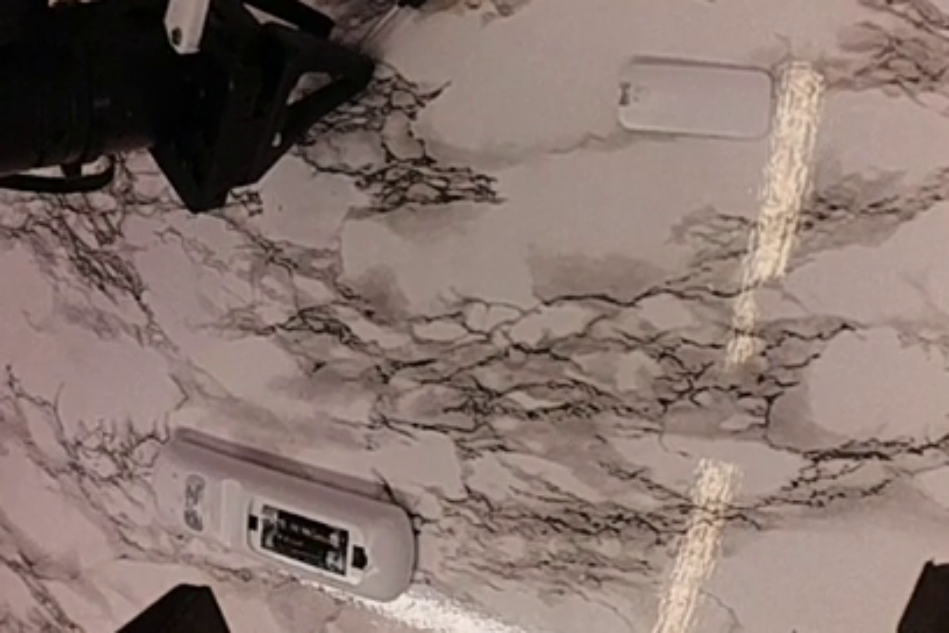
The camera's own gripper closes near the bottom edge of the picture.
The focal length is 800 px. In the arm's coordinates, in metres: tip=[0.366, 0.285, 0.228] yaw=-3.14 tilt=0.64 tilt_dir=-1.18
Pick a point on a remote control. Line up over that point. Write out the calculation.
Remote control: pixel (280, 522)
Where the gripper would land: (707, 424)
Error right in the picture ≈ -0.184 m
Error up in the picture ≈ -0.050 m
Picture right, in the arm's axes = (cos(yaw), sin(yaw)) = (cos(-3.14), sin(-3.14)) = (-1.000, -0.002)
Picture up, in the arm's axes = (-sin(yaw), cos(yaw)) = (0.002, -1.000)
Move = error right × picture right + error up × picture up = -0.184 × (-1.000, -0.002) + (-0.050) × (0.002, -1.000) = (0.184, 0.050) m
New position = tip + move = (0.366, 0.285) + (0.184, 0.050) = (0.550, 0.335) m
Distance to move = √(0.184² + 0.050²) = 0.191 m
Lined up already (within 0.02 m)? 0.191 ≥ 0.02, so no
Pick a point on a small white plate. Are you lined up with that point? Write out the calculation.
Small white plate: pixel (698, 96)
Where the gripper would land: (707, 424)
Error right in the picture ≈ 0.000 m
Error up in the picture ≈ 0.129 m
Picture right, in the arm's axes = (cos(yaw), sin(yaw)) = (cos(-3.14), sin(-3.14)) = (-1.000, -0.002)
Picture up, in the arm's axes = (-sin(yaw), cos(yaw)) = (0.002, -1.000)
Move = error right × picture right + error up × picture up = 0.000 × (-1.000, -0.002) + 0.129 × (0.002, -1.000) = (0.000, -0.129) m
New position = tip + move = (0.366, 0.285) + (0.000, -0.129) = (0.366, 0.156) m
Distance to move = √(0.000² + (-0.129)²) = 0.129 m
Lined up (within 0.02 m)? 0.129 ≥ 0.02, so no
